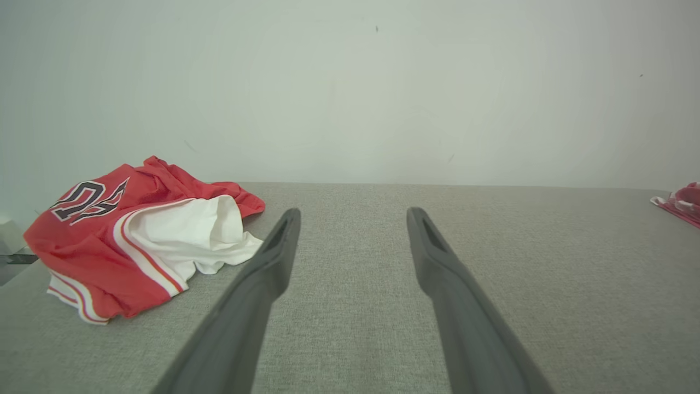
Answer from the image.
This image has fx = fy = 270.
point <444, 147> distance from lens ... 58.4 cm
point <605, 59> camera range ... 50.5 cm
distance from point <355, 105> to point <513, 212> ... 35.6 cm
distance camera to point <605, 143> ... 58.2 cm
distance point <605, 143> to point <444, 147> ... 38.2 cm
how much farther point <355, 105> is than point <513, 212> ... 17.9 cm
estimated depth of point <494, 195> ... 41.6 cm
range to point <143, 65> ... 50.2 cm
